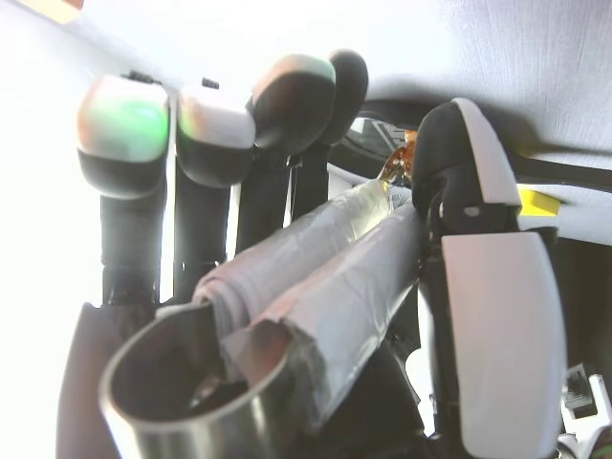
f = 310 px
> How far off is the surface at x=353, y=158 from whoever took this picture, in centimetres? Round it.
About 27 centimetres.
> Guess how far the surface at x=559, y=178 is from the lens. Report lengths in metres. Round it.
The surface at x=559, y=178 sits about 0.18 metres away.
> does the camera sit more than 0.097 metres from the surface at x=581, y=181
Yes
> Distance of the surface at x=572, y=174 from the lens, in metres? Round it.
It's roughly 0.18 metres from the lens.
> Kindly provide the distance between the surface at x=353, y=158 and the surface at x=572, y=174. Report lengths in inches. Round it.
Straight line: 6 inches.
